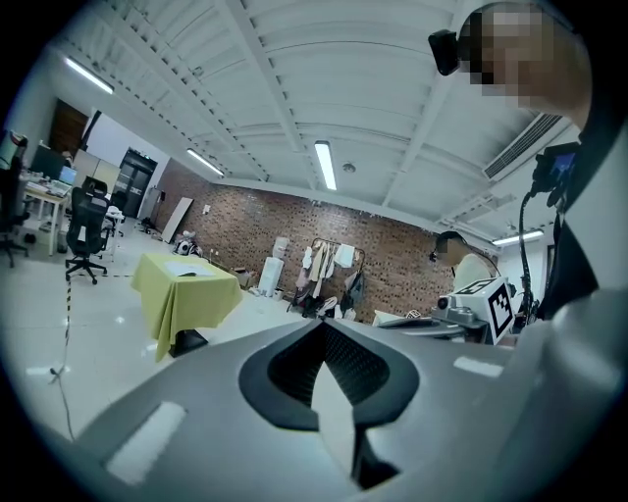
### Can the camera see the table right now? Answer yes or no.
yes

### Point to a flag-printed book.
This photo doesn't show any flag-printed book.

